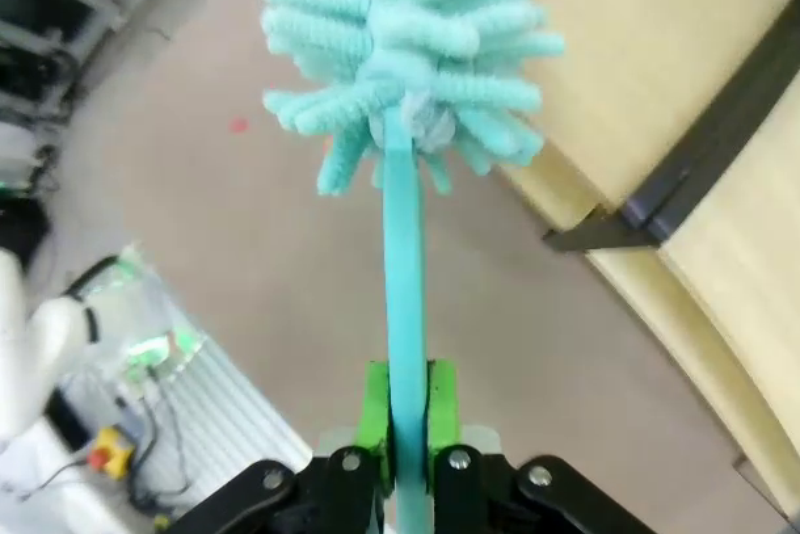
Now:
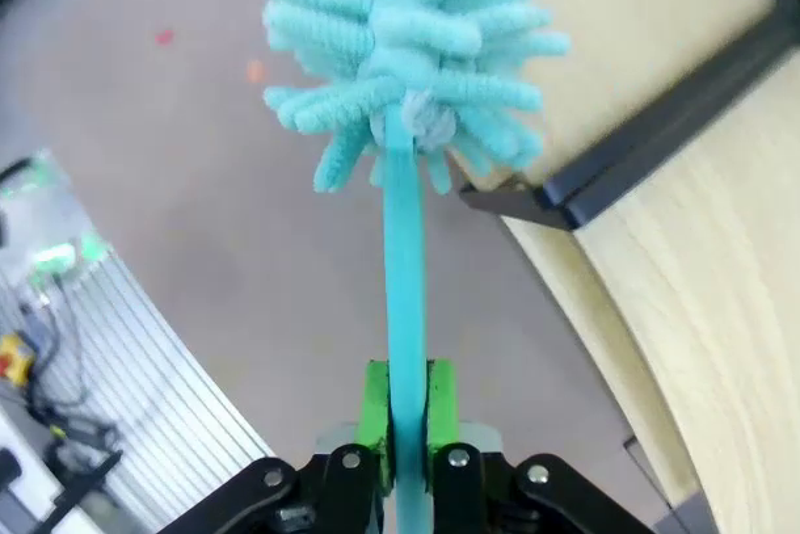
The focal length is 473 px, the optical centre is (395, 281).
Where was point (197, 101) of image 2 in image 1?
[274, 187]
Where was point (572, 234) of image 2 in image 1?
[659, 251]
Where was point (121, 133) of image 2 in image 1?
[203, 225]
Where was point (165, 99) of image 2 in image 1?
[243, 188]
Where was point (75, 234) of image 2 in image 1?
[167, 326]
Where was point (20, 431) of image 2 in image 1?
[122, 522]
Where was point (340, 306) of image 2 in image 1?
hidden
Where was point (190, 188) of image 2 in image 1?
[279, 271]
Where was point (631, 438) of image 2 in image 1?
[741, 458]
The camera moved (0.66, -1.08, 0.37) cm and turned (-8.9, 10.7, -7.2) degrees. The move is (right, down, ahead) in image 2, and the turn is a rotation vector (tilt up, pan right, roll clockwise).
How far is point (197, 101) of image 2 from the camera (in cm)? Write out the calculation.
In image 1: (274, 187)
Lens distortion: too large to triangulate
Depth by eye: about 52.1 cm
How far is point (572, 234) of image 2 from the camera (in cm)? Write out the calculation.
In image 1: (659, 251)
Lens distortion: too large to triangulate
Depth by eye: about 20.2 cm
